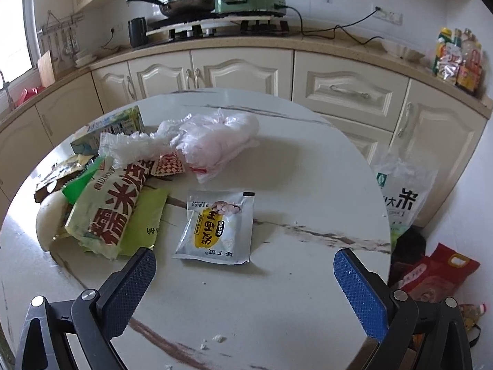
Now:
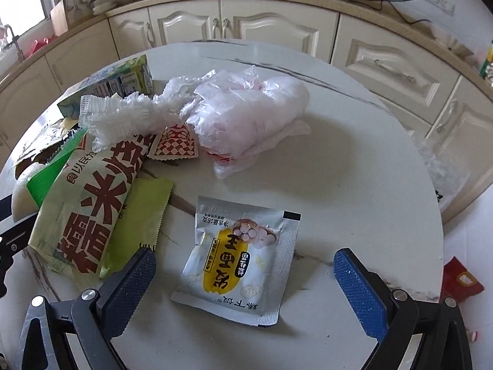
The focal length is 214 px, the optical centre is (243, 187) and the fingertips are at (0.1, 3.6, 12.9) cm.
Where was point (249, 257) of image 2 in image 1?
[224, 223]
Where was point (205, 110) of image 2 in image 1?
[187, 138]
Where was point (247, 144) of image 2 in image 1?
[217, 156]
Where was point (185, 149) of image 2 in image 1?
[176, 168]
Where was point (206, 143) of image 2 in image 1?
[190, 160]
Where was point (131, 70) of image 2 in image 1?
[129, 118]
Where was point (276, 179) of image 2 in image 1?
[240, 179]
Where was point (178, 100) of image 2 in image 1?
[168, 136]
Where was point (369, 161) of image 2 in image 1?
[311, 161]
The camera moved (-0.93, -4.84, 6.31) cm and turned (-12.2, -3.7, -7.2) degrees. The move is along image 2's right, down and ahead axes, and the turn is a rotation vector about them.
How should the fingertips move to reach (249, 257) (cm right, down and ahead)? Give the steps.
Same point in image 1: (224, 223)
Lens distortion: small
With the camera's turn undone = (224, 223) rotated by (12.2, 3.7, 7.2) degrees = (237, 175)
Disparity in y = 175 - 257 = -82 px
Pixels from centre = 175 - 187 = -12 px
Depth = (focal length * move down - pixels from centre * move ahead) / disparity = (214 * (-4.84) - (-12) * 6.31) / (-82) = (-1035.76 - (-75.72)) / (-82) = -960.04 / (-82) = 11.7 cm
Right of the camera ≈ 0.4 cm
Down from the camera ≈ 4.0 cm
From the fingertips = (right, down, depth) - fingertips = (0.4, 4.0, 11.7) - (0.1, 3.6, 12.9) = (0.3, 0.4, -1.2) cm
Between the fingers? yes
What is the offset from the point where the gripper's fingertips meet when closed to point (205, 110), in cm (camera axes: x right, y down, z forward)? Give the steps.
Same point in image 1: (187, 138)
Lens distortion: small
With the camera's turn undone = (187, 138) rotated by (12.2, 3.7, 7.2) degrees = (208, 82)
Disparity in y = 82 - 110 = -28 px
Pixels from centre = 82 - 187 = -105 px
Depth = (focal length * move down - pixels from centre * move ahead) / disparity = (214 * (-4.84) - (-105) * 6.31) / (-28) = (-1035.76 - (-662.55)) / (-28) = -373.21 / (-28) = 13.3 cm
Right of the camera ≈ -2.6 cm
Down from the camera ≈ -5.1 cm
From the fingertips = (right, down, depth) - fingertips = (-2.6, -5.1, 13.3) - (0.1, 3.6, 12.9) = (-2.7, -8.7, 0.4) cm
Between the fingers? no
